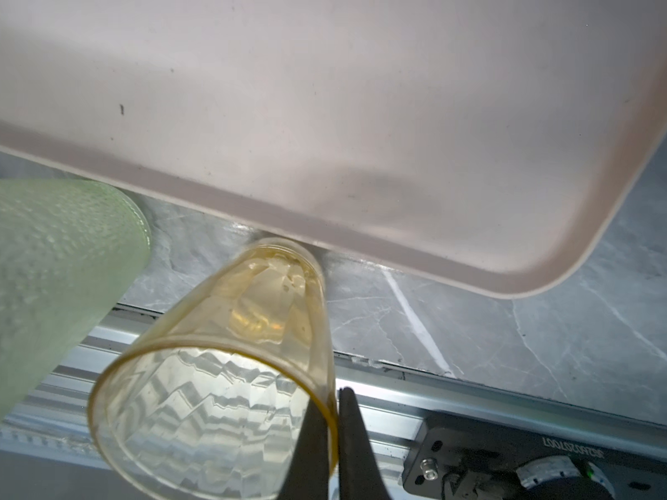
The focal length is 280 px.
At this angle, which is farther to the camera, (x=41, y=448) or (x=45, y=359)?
(x=41, y=448)

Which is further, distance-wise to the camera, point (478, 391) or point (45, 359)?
point (478, 391)

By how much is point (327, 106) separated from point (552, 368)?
194 millimetres

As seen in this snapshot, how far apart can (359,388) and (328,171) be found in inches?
5.28

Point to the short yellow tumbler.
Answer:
(251, 311)

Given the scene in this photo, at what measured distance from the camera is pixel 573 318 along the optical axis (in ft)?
0.519

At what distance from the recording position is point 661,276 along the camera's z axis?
0.146 metres

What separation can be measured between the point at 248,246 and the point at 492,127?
129 mm

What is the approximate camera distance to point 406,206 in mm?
136

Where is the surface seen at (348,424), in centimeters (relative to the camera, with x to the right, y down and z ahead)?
(0.4, 4.4, 7.6)

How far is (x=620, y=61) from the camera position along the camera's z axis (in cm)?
10.9

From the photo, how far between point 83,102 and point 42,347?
0.327 feet

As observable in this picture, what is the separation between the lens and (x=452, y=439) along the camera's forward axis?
19.9 cm

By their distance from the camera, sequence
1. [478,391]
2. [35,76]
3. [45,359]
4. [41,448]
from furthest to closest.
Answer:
[41,448] > [478,391] > [35,76] > [45,359]

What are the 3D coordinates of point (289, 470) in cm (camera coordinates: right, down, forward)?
(-1.0, 4.7, 6.5)

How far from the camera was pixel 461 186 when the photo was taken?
0.131 meters

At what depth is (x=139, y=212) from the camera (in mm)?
148

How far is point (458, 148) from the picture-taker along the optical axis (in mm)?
125
